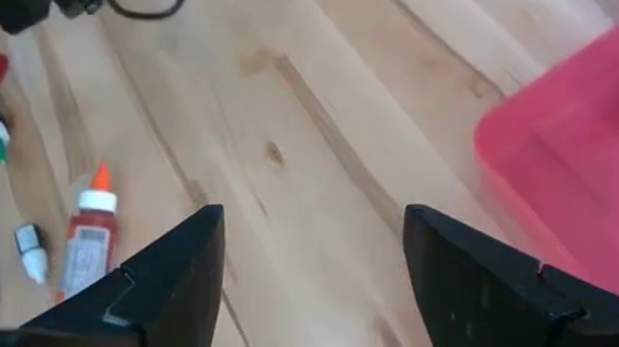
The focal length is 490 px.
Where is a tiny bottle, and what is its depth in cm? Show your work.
Pixel: (94, 226)
Opposite edges: (69, 230), (115, 238)
Span in the image = sqrt((115 - 69)^2 + (238 - 230)^2) = 47 px
Real span ≈ 3.2 cm
Distance = focal length * real span / span in the image = 490 * 3.2 / 47 = 33.4 cm
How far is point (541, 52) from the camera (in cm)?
31.8
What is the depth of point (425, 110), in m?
0.33
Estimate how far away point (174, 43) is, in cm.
42.0
